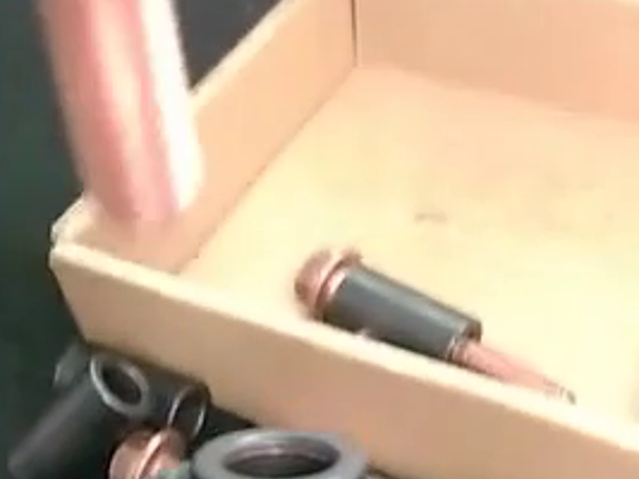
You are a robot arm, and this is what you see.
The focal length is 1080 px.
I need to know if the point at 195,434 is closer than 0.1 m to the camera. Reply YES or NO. NO
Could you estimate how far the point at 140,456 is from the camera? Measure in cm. 23.2 cm
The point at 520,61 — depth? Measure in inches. 13.1 in
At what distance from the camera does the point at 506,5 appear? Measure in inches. 12.8 in
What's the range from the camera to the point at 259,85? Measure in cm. 31.1 cm
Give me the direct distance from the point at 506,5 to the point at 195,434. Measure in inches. 6.3 in
